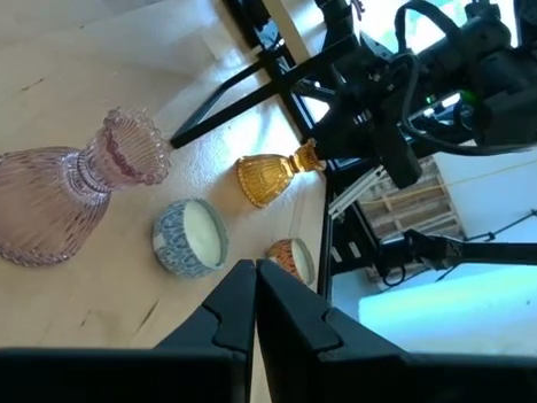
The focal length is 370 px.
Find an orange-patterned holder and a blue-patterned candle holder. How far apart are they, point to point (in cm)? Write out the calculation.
Orange-patterned holder: pixel (287, 253), depth ~ 41.4 cm
Blue-patterned candle holder: pixel (189, 233), depth ~ 27.1 cm
Offset in the image plane ~ 10.3 cm
Depth offset = 41.4 - 27.1 = 14.3 cm
Total distance = sqrt(offset in the image plane**2 + depth offset**2) = sqrt(10.3**2 + 14.3**2) = 17.6 cm
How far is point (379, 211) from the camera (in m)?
2.990
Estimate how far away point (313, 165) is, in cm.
43.4
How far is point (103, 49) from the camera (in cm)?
31.7
